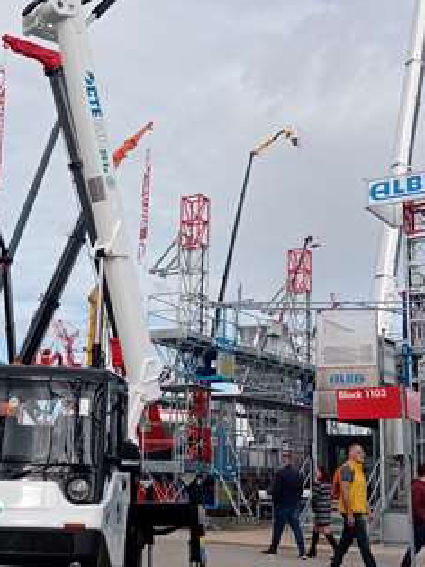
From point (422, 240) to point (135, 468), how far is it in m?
22.1

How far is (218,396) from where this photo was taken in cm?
2944

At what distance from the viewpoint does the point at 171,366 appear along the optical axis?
94.3 feet

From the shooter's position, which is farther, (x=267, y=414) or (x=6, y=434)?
(x=267, y=414)

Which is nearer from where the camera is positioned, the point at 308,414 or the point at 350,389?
the point at 350,389

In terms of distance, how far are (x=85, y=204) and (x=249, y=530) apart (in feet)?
50.4

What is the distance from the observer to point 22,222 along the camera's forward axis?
114 ft

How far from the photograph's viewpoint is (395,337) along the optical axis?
3278 cm

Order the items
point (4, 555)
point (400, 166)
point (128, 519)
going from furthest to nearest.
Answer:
point (400, 166) > point (128, 519) > point (4, 555)

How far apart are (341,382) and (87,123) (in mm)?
13782

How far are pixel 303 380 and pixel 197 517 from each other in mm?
27405

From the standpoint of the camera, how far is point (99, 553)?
26.6 ft

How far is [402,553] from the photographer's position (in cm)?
1925

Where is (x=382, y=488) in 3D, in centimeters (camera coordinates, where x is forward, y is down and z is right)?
(2329, 485, 399)

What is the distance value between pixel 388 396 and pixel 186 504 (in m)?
10.7

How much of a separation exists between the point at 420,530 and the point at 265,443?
2141 cm

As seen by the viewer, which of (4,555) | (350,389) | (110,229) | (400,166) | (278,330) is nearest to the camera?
(4,555)

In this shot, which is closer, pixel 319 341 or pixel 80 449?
pixel 80 449

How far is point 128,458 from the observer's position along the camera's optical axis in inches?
364

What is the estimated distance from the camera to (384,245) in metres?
45.6

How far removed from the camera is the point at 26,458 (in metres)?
8.54

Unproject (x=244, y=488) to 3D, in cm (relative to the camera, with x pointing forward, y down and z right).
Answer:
(3330, 701, 106)

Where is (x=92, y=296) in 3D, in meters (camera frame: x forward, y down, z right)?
(14.09, 0.19, -1.75)
